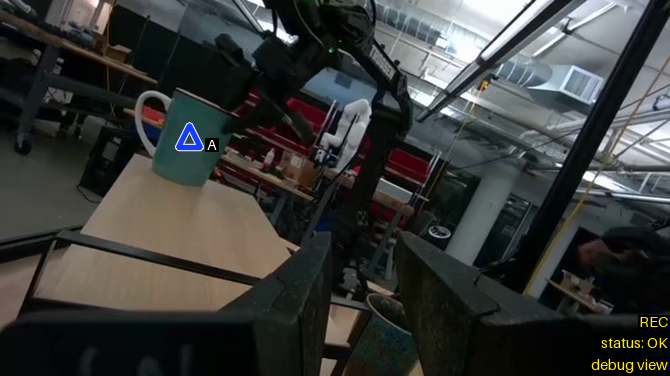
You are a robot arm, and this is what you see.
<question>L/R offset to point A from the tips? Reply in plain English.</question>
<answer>The side-to-side move that centers the gripper on point A is 21.3cm left.</answer>
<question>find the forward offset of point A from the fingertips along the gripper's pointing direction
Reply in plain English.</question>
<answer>Depth-wise, along the approach, point A lies in front of the fingers by 36.0cm.</answer>
